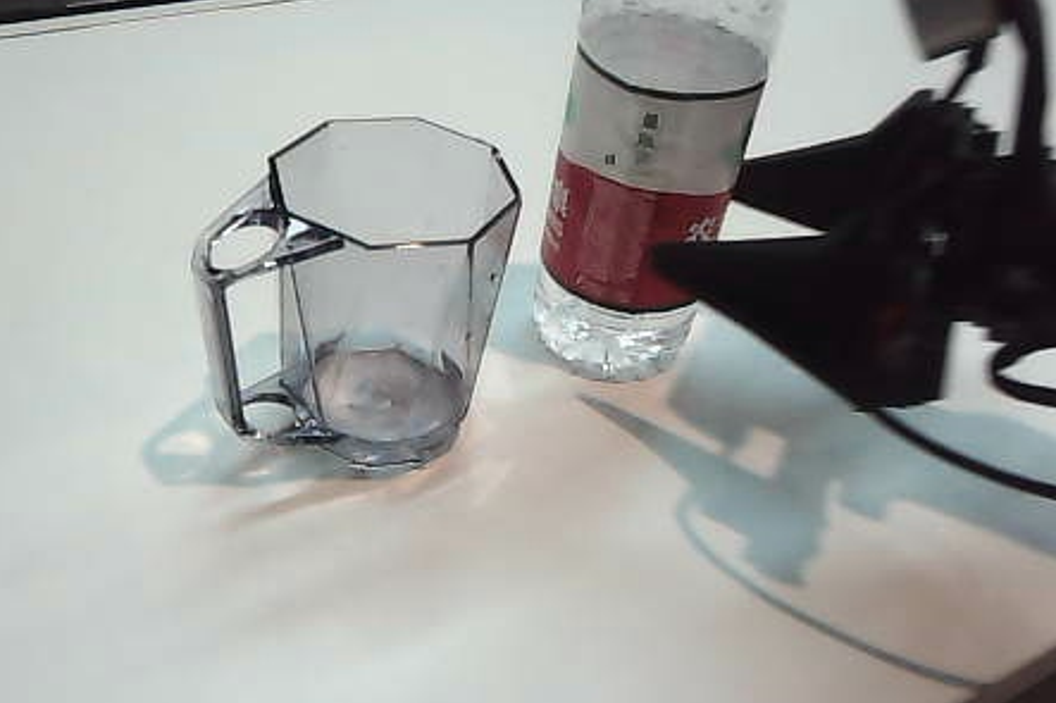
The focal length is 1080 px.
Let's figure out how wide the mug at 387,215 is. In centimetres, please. 9.8
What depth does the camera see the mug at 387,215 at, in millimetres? 376
